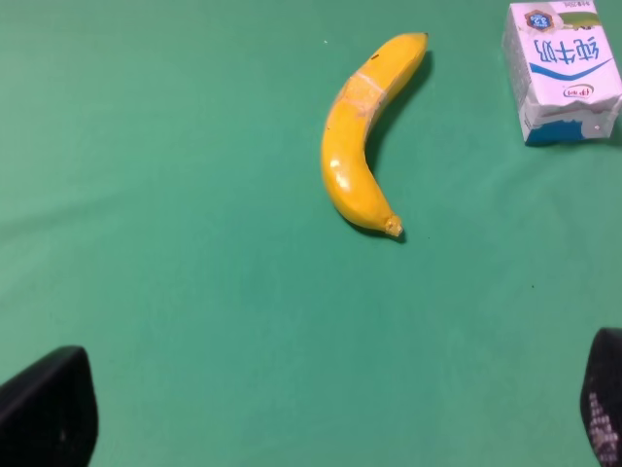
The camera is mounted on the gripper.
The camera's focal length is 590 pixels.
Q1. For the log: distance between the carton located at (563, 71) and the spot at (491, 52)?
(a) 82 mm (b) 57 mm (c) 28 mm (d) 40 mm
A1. (a) 82 mm

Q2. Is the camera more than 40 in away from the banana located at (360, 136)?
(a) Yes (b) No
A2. (b) No

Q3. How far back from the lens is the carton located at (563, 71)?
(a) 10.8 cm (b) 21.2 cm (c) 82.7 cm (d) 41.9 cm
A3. (d) 41.9 cm

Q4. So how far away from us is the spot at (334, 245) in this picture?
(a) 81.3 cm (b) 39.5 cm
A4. (b) 39.5 cm

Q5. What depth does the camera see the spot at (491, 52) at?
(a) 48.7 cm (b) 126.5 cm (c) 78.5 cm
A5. (a) 48.7 cm

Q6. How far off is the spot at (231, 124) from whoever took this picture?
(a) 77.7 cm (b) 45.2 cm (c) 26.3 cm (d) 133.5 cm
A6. (b) 45.2 cm

